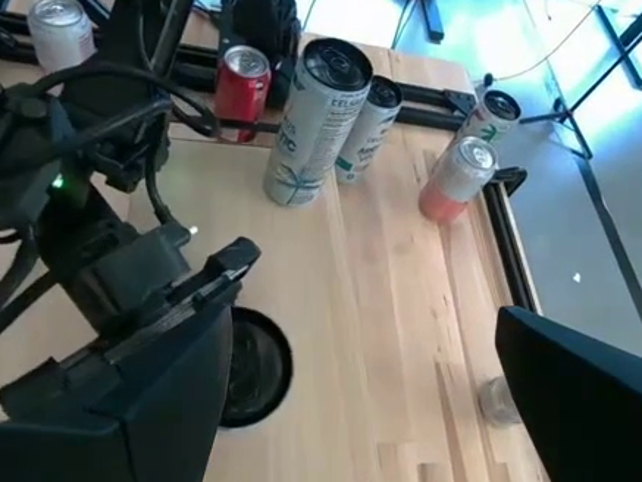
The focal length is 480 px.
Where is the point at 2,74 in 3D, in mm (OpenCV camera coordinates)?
(-416, -218, 626)

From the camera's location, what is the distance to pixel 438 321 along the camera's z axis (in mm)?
618

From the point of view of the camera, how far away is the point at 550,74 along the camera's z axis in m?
2.601

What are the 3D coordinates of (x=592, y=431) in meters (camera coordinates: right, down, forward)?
(0.043, 0.030, 0.074)

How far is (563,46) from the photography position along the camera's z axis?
2.781 metres

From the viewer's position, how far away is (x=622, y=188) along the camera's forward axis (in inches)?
89.59

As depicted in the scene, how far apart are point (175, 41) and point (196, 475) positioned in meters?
0.322

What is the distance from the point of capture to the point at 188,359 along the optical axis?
79 millimetres

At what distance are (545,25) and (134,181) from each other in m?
3.193

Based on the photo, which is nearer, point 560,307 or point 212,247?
point 212,247

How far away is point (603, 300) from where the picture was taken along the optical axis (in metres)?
1.884

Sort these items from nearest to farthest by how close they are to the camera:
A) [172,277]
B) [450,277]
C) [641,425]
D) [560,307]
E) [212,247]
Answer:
[641,425], [172,277], [212,247], [450,277], [560,307]

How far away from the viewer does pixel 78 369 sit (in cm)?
27.1

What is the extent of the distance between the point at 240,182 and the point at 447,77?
581mm

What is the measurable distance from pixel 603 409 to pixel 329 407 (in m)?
0.329

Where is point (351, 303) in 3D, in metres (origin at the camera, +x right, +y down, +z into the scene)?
(0.028, 0.056, 0.430)

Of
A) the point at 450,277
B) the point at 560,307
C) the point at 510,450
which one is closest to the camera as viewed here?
the point at 510,450

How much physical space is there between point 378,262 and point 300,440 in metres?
0.317

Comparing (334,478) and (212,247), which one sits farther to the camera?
(212,247)

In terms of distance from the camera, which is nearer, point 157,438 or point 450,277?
point 157,438

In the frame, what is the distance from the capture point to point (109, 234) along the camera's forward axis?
11.66 inches

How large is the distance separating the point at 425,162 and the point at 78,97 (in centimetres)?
55.2

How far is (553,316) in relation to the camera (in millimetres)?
1781
